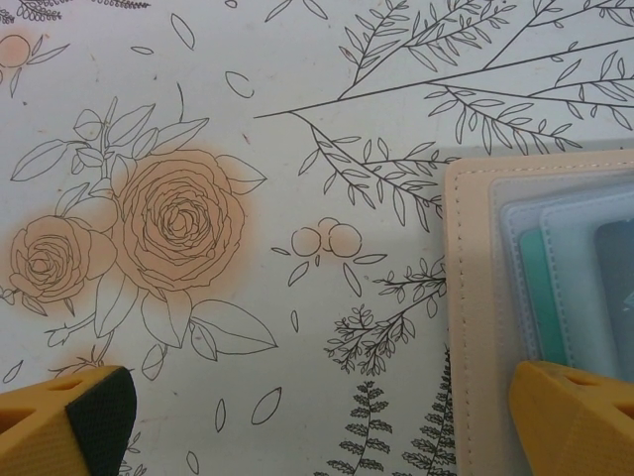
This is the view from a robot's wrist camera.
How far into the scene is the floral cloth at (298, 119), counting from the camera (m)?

0.11 m.

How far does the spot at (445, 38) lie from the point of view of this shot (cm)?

11 cm.

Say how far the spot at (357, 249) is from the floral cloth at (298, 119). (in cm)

~4 cm

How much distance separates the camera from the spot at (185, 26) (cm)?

About 12 cm.

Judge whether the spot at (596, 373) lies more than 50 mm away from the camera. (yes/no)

Yes

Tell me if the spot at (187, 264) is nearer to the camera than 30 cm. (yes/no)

Yes

